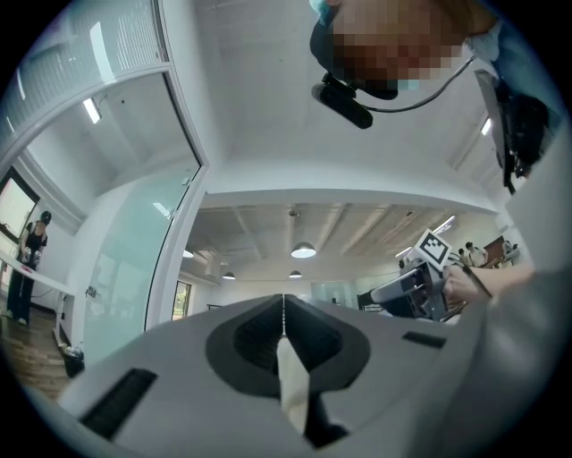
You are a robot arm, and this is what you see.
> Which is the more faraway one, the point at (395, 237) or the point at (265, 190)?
point at (395, 237)
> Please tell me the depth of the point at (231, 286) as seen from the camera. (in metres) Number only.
5.33
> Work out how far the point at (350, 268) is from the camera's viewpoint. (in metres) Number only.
5.61
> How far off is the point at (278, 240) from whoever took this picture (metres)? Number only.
5.11
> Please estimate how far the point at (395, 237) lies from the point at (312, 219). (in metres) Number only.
3.86
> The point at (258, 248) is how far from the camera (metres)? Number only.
5.41
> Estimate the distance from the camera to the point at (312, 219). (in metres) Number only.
4.36
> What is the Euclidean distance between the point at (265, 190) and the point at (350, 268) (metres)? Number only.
5.81
